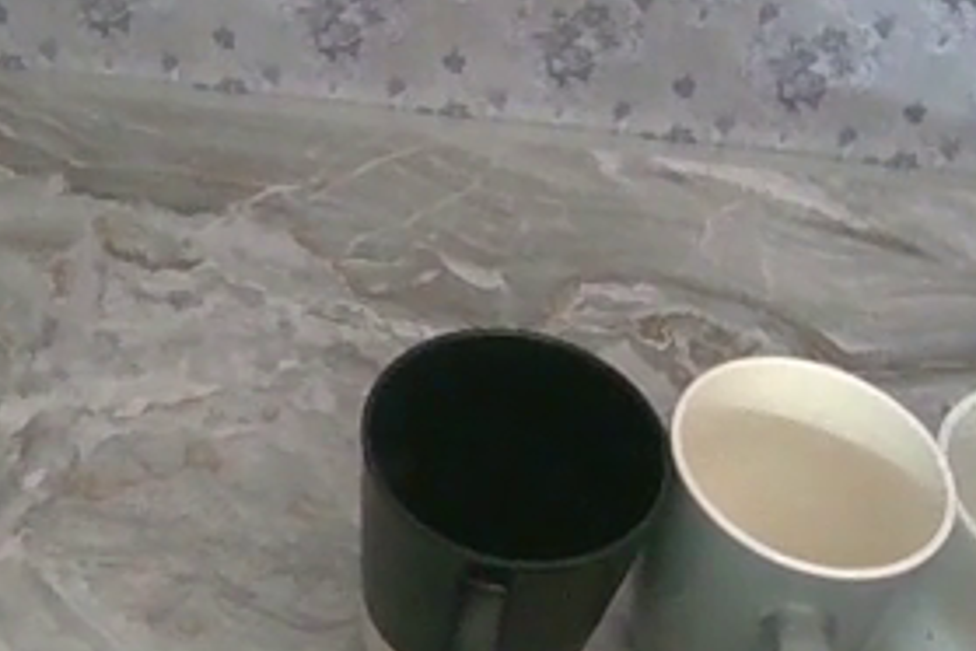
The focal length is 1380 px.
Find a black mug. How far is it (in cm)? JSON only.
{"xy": [505, 498], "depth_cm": 43.4}
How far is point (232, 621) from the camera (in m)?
0.456
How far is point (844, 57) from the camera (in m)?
0.665
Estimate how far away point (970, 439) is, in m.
0.427
